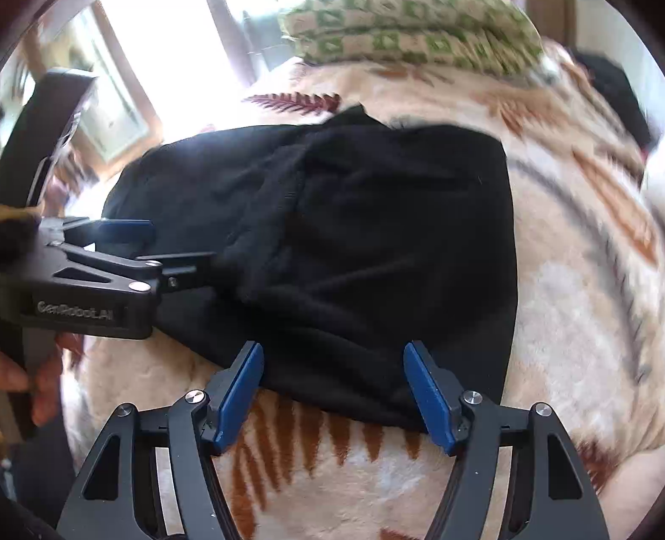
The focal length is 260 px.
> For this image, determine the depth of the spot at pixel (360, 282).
Roughly 5.0 in
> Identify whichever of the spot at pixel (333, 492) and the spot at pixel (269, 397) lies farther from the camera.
The spot at pixel (269, 397)
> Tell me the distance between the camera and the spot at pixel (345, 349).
Roughly 4.6 in
